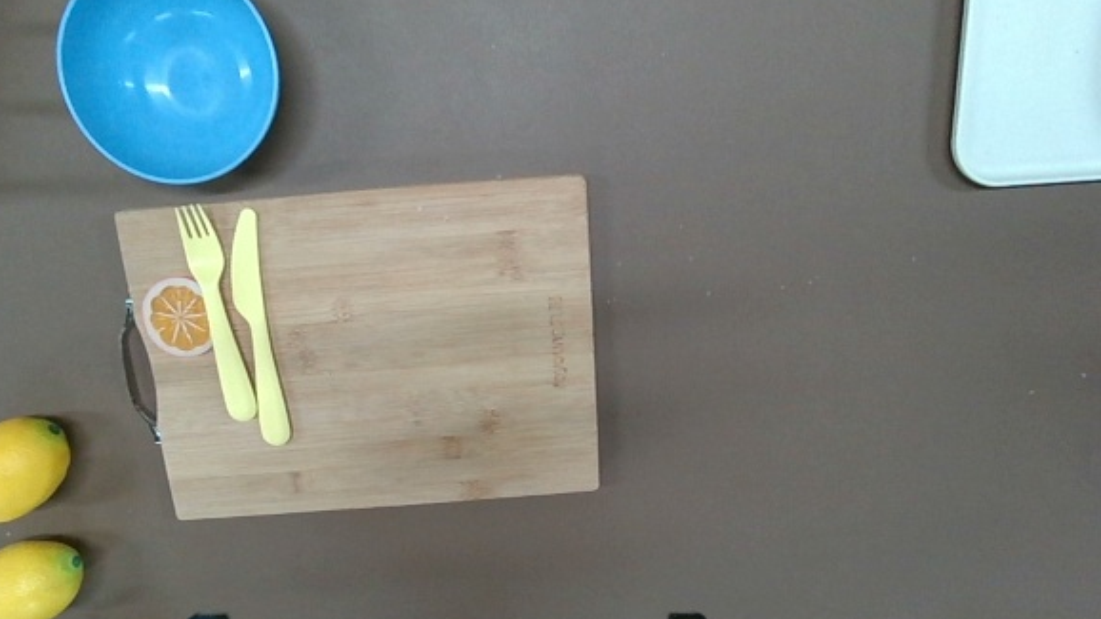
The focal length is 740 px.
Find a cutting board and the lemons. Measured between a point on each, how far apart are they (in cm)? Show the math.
Cutting board: at (397, 343), depth ~ 53.7 cm
Lemons: at (8, 465), depth ~ 51.1 cm
Gap in the image plane ~ 28.2 cm
Depth gap = 53.7 - 51.1 = 2.6 cm
Straight-line distance = sqrt(gap in the image plane**2 + depth gap**2) = sqrt(28.2**2 + 2.6**2) = 28.3 cm
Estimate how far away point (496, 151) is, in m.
0.517
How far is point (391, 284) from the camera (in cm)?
52.6
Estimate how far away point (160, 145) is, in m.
0.484
